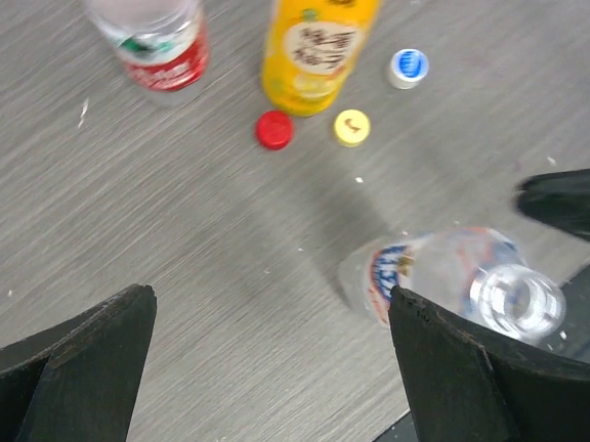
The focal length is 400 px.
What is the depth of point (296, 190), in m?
0.347
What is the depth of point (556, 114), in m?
0.373
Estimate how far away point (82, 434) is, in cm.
9.6
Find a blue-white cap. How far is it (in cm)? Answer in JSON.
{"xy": [408, 67], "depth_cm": 34.4}
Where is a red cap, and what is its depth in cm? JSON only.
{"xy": [274, 132], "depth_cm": 33.5}
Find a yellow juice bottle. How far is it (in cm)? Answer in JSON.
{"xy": [317, 36], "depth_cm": 22.8}
